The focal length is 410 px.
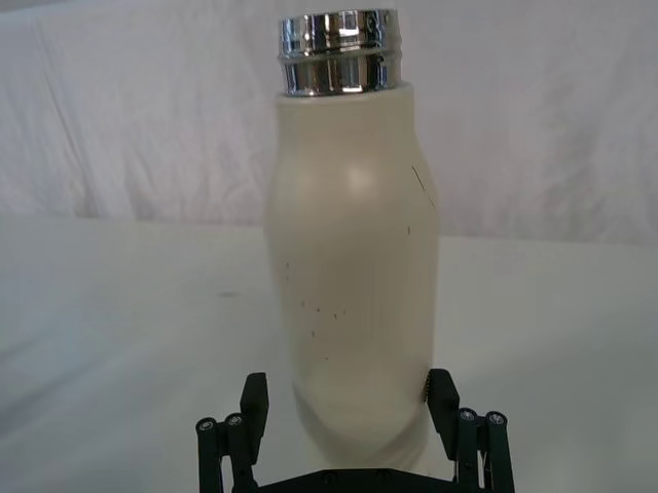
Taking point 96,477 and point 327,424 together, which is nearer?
point 327,424

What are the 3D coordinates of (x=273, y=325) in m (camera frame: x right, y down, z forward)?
(-0.051, 0.064, 0.358)

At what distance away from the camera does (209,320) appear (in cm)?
37.3

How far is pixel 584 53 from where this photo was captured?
40.3 centimetres

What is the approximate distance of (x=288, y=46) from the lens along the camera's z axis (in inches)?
5.22

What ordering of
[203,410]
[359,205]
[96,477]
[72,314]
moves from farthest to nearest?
[72,314] → [203,410] → [96,477] → [359,205]

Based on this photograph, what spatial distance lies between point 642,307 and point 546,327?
0.286ft

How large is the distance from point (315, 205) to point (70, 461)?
0.24 meters

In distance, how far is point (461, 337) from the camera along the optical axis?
0.32 metres

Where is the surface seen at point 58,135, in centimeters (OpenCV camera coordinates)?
(-44.9, -19.4, 65.7)

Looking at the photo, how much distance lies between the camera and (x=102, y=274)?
0.48 metres

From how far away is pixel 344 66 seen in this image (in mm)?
128

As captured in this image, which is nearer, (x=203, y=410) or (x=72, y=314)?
(x=203, y=410)

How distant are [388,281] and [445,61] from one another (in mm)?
385

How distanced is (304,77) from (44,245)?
60.8 cm

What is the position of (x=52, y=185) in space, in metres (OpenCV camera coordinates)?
(-0.496, -0.121, 0.713)

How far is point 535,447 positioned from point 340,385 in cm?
14.1

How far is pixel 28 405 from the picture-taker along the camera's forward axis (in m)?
0.29

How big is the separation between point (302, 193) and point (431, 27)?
1.261 ft

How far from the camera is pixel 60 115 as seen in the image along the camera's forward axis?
638 mm

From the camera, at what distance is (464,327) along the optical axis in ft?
1.09

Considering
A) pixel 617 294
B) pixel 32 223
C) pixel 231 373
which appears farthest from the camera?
pixel 32 223

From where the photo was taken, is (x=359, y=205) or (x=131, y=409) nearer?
(x=359, y=205)
